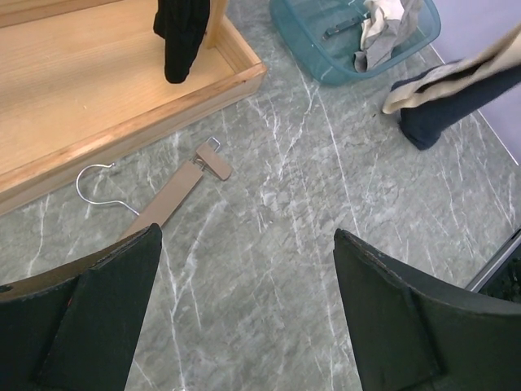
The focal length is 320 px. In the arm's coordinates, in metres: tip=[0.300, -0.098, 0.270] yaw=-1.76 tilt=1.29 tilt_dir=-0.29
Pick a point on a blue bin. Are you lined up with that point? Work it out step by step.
Blue bin: pixel (331, 68)
Going straight down, the gripper lands at: (184, 291)
Offset right in the picture ≈ 0.186 m
Offset up in the picture ≈ 0.339 m
Picture right, in the arm's axes = (cos(yaw), sin(yaw)) = (cos(-1.76), sin(-1.76)) = (-0.188, -0.982)
Picture up, in the arm's axes = (-sin(yaw), cos(yaw)) = (0.982, -0.188)
Move = offset right × picture right + offset up × picture up = 0.186 × (-0.188, -0.982) + 0.339 × (0.982, -0.188) = (0.298, -0.246) m
Goal = tip + move = (0.300, -0.098) + (0.298, -0.246) = (0.598, -0.344) m
Distance to move = √(0.298² + (-0.246)²) = 0.386 m
Lined up (within 0.02 m)? 0.386 ≥ 0.02, so no
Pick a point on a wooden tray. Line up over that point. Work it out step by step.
Wooden tray: pixel (87, 98)
Going straight down, the gripper lands at: (184, 291)
Offset right in the picture ≈ -0.149 m
Offset up in the picture ≈ 0.232 m
Picture right, in the arm's axes = (cos(yaw), sin(yaw)) = (cos(-1.76), sin(-1.76)) = (-0.188, -0.982)
Picture up, in the arm's axes = (-sin(yaw), cos(yaw)) = (0.982, -0.188)
Move = offset right × picture right + offset up × picture up = -0.149 × (-0.188, -0.982) + 0.232 × (0.982, -0.188) = (0.256, 0.103) m
Goal = tip + move = (0.300, -0.098) + (0.256, 0.103) = (0.556, 0.005) m
Distance to move = √(0.256² + 0.103²) = 0.276 m
Lined up to begin with (within 0.02 m)? 0.276 ≥ 0.02, so no
